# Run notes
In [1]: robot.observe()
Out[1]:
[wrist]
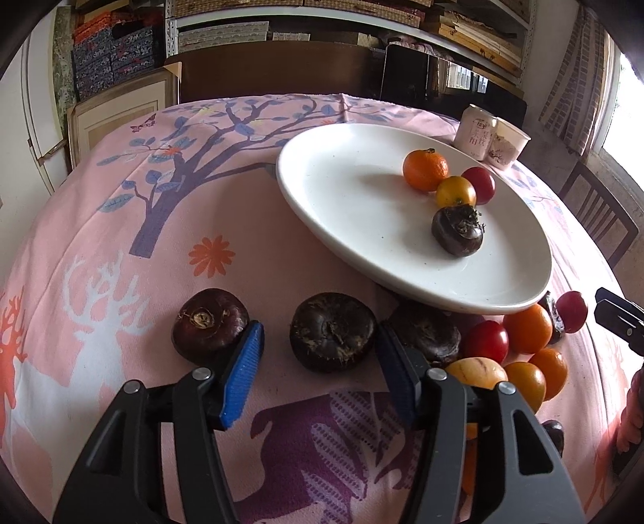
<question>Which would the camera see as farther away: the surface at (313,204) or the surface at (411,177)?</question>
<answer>The surface at (411,177) is more distant.</answer>
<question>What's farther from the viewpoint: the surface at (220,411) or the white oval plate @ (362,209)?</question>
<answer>That would be the white oval plate @ (362,209).</answer>
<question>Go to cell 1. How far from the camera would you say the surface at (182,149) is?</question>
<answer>Depth: 25 cm.</answer>
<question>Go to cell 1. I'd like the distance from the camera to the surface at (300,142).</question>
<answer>Maybe 20 cm.</answer>
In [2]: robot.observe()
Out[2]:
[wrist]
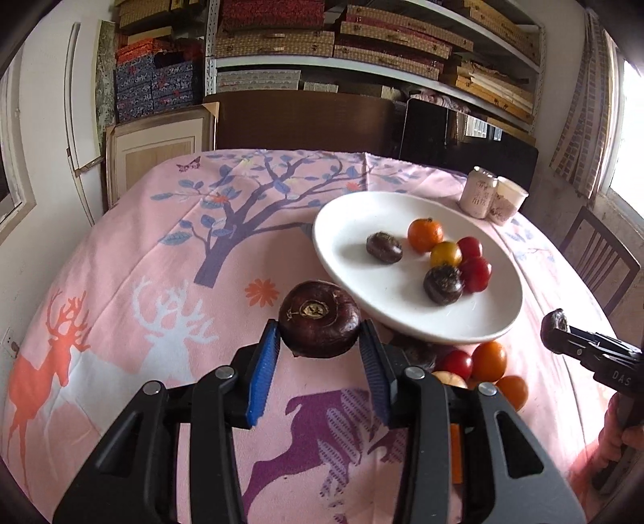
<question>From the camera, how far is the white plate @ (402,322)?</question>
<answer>Around 17 cm.</answer>
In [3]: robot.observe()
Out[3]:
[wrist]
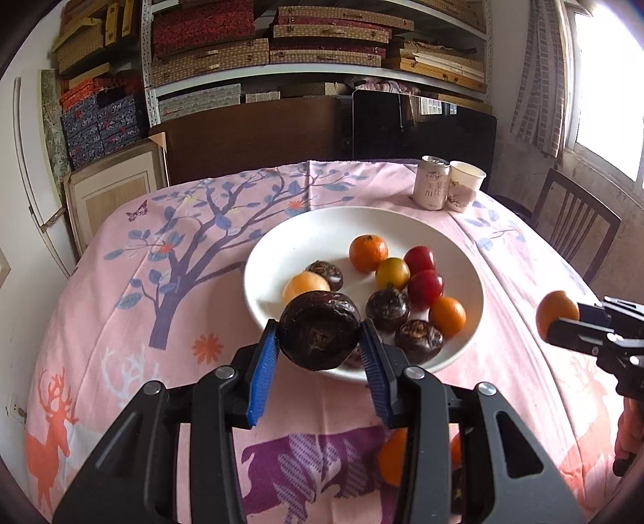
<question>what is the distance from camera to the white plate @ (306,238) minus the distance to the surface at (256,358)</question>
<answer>23 cm behind.</answer>
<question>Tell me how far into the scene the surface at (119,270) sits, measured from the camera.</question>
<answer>Its depth is about 29 cm.</answer>
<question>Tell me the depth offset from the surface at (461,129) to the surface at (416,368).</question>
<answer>I'd say -97 cm.</answer>
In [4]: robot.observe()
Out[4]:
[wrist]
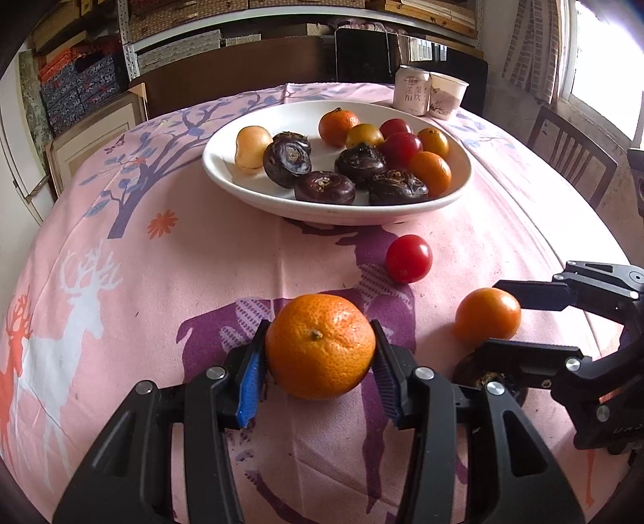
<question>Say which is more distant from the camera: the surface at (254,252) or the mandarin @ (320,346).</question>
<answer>The surface at (254,252) is further.</answer>
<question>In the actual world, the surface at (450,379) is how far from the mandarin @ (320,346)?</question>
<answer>About 8 cm, straight-line.</answer>
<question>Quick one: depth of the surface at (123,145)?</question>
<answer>I'd estimate 33 cm.</answer>
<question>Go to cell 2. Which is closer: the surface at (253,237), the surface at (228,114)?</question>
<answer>The surface at (253,237), by the look of it.</answer>
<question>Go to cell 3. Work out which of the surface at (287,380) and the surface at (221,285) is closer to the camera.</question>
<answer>The surface at (287,380), I think.</answer>
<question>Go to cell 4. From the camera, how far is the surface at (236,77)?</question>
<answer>It's 80 cm away.</answer>
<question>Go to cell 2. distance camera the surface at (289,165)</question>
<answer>Its depth is about 47 cm.</answer>
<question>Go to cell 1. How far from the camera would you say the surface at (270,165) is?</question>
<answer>23 cm.</answer>
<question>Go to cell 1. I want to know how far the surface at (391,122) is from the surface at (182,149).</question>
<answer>roughly 34 cm</answer>
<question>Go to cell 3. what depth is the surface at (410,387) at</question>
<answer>It's roughly 7 cm from the lens.</answer>
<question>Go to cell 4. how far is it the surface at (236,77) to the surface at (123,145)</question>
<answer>roughly 74 cm</answer>
